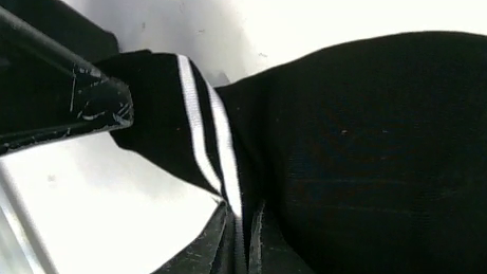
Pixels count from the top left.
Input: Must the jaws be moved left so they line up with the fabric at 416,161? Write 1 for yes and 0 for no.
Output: 0
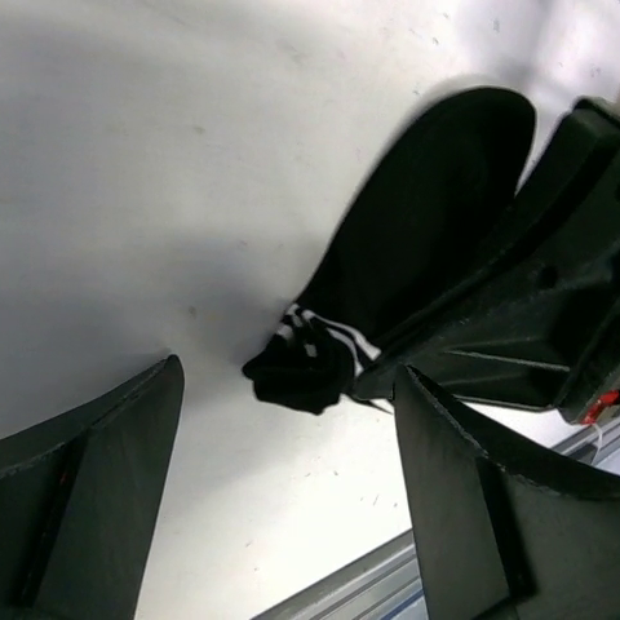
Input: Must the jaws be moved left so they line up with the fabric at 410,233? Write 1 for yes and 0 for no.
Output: 0
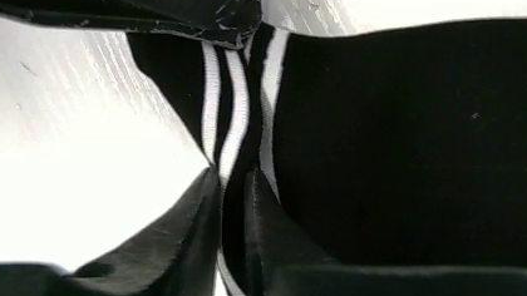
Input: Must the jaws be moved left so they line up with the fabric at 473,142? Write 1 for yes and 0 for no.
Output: 0
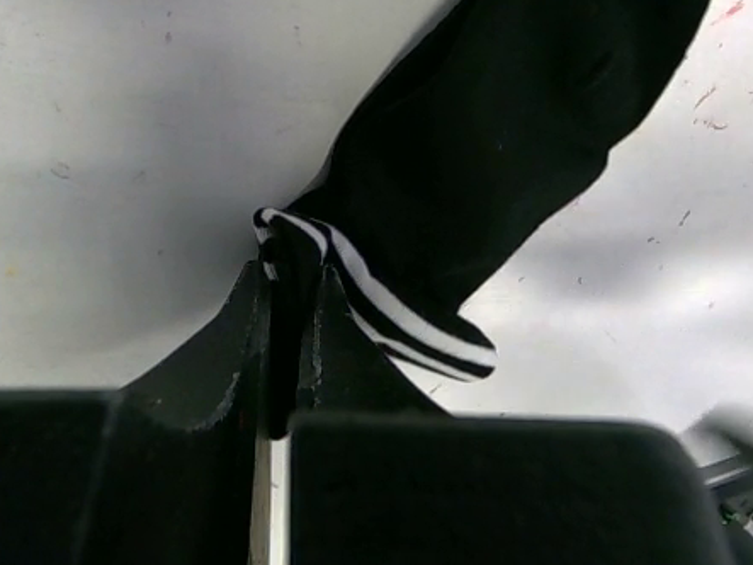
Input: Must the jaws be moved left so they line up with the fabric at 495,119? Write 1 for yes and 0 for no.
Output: 0
